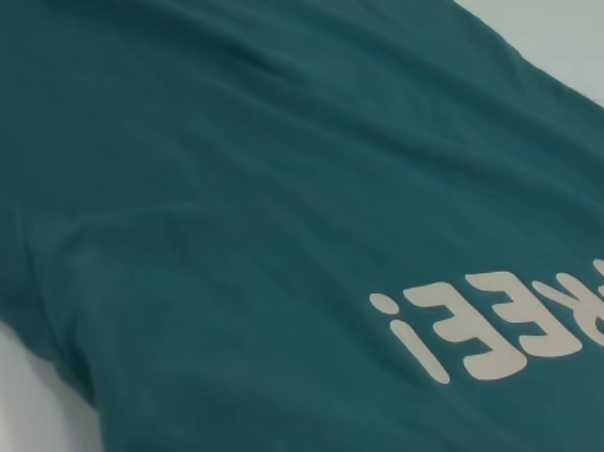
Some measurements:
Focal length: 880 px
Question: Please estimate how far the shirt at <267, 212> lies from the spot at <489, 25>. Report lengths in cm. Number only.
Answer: 41

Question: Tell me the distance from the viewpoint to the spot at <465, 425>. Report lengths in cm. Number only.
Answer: 32

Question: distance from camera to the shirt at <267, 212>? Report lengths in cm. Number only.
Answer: 38

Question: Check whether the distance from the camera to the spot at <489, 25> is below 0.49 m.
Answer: No

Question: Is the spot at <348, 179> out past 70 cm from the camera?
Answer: No

